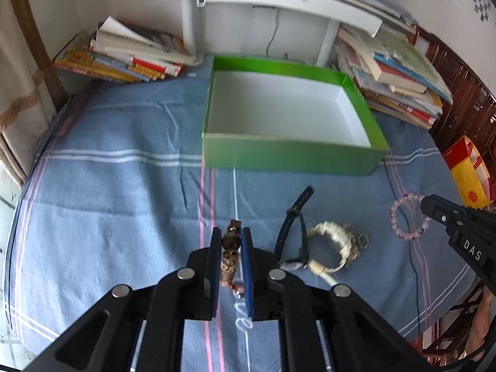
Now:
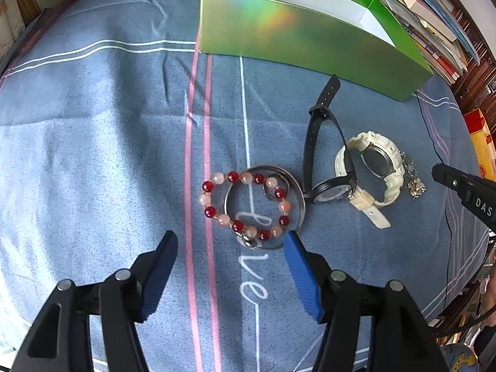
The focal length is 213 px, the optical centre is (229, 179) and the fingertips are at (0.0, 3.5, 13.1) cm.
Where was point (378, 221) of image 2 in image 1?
[329, 281]
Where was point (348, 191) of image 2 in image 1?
[303, 265]
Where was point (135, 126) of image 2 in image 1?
[168, 227]
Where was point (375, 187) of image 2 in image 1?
[332, 257]
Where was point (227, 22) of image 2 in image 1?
[222, 150]
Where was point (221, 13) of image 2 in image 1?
[217, 146]
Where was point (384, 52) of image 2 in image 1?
[346, 151]
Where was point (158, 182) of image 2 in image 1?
[185, 262]
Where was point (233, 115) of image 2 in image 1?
[229, 217]
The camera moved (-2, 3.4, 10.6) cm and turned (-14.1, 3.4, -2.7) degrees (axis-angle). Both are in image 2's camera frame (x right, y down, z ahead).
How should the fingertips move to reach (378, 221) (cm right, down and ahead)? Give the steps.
In image 1: (329, 281)
Lens distortion: too large to triangulate
Depth: about 13.9 cm
Right of the camera: about 12.1 cm
Down from the camera: about 3.4 cm
From the fingertips = (right, down, depth) - fingertips = (12.1, 3.4, 13.9) - (0.0, 3.5, 13.1) = (12.1, -0.1, 0.8) cm
Is that point where the fingertips would close? no
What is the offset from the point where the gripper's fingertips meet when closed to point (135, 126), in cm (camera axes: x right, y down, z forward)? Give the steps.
In image 1: (168, 227)
Lens distortion: too large to triangulate
Depth: about 15.5 cm
Right of the camera: about -7.5 cm
Down from the camera: about -4.3 cm
From the fingertips = (right, down, depth) - fingertips = (-7.5, -4.3, 15.5) - (0.0, 3.5, 13.1) = (-7.5, -7.8, 2.4) cm
Is that point where the fingertips would close? no
